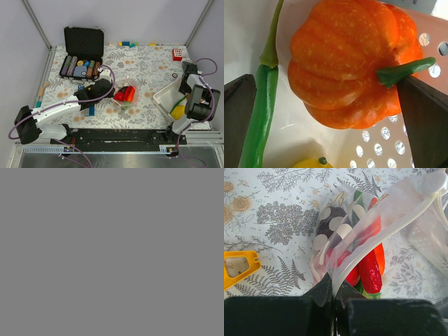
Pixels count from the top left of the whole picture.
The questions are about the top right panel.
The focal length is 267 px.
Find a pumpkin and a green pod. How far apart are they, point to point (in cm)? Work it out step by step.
Pumpkin: pixel (346, 60), depth ≈ 12.5 cm
Green pod: pixel (262, 99), depth ≈ 17.0 cm
Difference in the image plane ≈ 5.7 cm
Depth difference = 17.0 − 12.5 = 4.5 cm
Total distance = √(difference in the image plane² + depth difference²) = √(5.7² + 4.5²) = 7.3 cm
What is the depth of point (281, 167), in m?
0.212
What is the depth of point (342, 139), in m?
0.228
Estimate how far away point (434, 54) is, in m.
0.162
